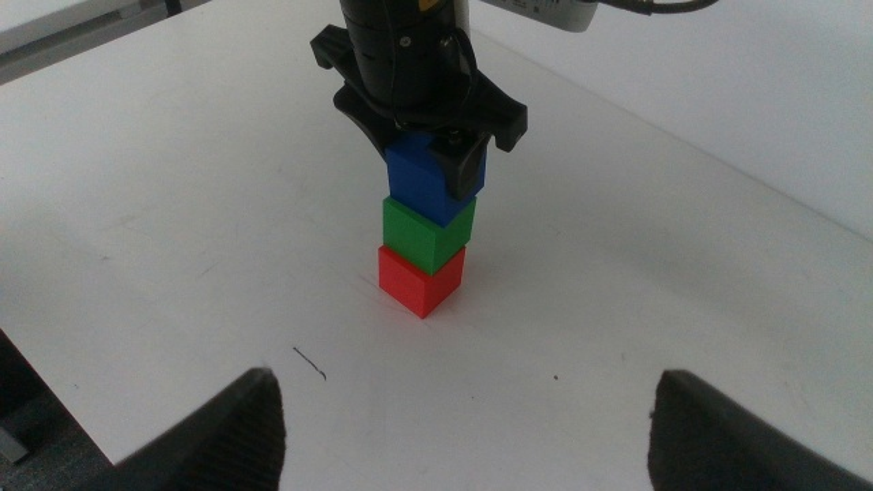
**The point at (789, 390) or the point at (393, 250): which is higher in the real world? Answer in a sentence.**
Of the point at (789, 390) and the point at (393, 250), the point at (393, 250) is higher.

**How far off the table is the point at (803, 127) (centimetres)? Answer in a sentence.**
The point at (803, 127) is 7.1 cm above the table.

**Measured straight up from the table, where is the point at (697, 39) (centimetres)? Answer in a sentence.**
The point at (697, 39) is 10.7 cm above the table.

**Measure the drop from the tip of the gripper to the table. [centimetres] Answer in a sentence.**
The fingertips are 30.3 cm off the table.

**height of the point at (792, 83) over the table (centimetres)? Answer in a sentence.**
The point at (792, 83) is 10.6 cm above the table.

